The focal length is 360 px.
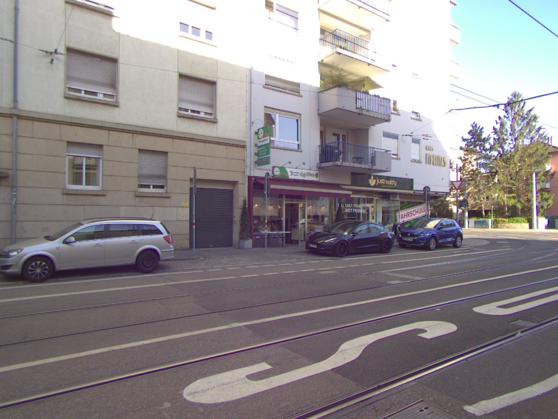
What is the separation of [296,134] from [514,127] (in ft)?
165

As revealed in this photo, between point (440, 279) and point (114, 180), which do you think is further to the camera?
point (114, 180)

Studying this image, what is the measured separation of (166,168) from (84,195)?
324cm

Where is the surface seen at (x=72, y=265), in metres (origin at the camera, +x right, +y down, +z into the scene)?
(-5.37, 1.39, 8.98)

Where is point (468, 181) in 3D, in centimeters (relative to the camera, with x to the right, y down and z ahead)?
(3076, -437, 5961)

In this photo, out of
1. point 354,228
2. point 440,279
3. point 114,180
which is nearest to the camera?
point 440,279

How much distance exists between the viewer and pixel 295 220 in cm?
2008

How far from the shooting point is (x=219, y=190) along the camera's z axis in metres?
16.2

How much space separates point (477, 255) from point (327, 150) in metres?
8.28

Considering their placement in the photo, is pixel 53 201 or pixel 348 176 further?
pixel 348 176

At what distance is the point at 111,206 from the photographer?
13.1 meters

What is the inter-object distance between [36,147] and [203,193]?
21.3 ft

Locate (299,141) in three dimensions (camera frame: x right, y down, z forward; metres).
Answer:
(1.02, -3.40, 18.63)

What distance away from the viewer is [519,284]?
8.02m

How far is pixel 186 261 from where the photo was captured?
11.8 meters

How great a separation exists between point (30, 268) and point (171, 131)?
299 inches

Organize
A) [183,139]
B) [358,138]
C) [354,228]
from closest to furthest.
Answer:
[183,139], [354,228], [358,138]

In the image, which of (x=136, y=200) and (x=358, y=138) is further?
(x=358, y=138)

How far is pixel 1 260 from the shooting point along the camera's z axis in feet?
26.8

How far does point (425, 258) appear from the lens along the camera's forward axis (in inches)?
499

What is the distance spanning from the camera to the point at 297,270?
9.57 meters

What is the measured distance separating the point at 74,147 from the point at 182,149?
158 inches

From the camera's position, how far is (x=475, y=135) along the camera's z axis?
5897 centimetres
